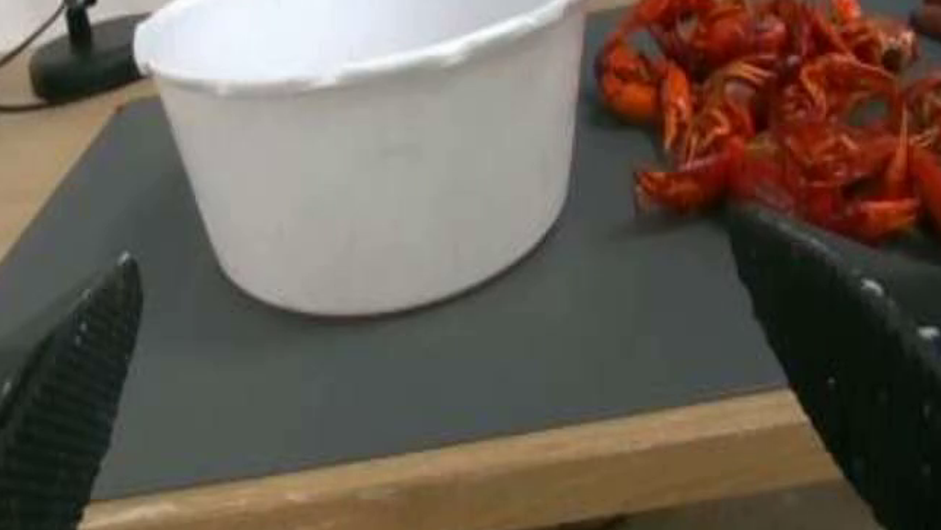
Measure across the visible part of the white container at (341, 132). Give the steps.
Actual span ≈ 18.3 cm
Edge pixels: (187, 171), (579, 73)
Span in the image = √((579 - 187)² + (171 - 73)²) = 404 px
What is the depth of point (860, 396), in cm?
12.9
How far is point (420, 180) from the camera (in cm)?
30.0
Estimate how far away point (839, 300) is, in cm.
13.4
